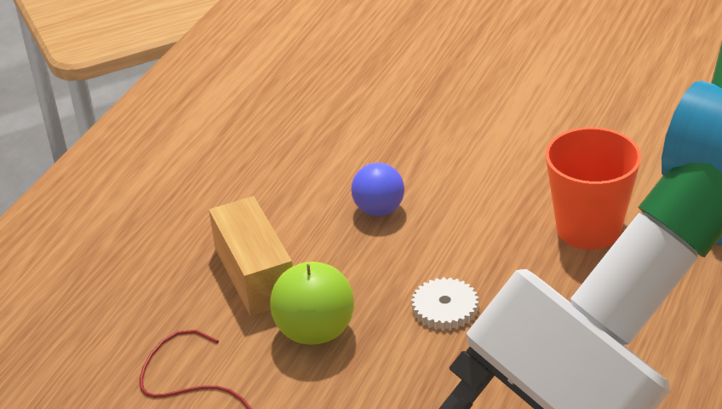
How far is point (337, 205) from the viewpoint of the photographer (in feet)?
4.257

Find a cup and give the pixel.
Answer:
(591, 203)

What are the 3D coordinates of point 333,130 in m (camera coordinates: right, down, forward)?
(-0.028, -0.075, 1.394)

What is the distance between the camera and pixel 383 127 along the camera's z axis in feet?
4.570

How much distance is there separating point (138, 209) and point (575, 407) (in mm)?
578

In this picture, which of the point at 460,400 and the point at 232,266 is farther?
the point at 232,266

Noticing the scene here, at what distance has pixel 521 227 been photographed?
4.123 ft

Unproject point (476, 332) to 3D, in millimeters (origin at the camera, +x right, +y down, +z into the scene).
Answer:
(76, 85, 902)

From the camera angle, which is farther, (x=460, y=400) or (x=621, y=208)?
(x=621, y=208)

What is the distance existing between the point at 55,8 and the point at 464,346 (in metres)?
1.156

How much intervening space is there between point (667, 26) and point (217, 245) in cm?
58.9

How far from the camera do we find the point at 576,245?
1228 mm

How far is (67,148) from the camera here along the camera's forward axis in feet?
8.454

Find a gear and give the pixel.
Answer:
[449, 312]

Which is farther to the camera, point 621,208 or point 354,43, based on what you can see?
point 354,43

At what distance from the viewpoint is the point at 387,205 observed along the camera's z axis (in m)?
1.255

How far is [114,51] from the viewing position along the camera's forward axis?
1962 mm

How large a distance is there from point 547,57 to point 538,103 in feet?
0.289

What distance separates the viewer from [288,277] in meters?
1.129
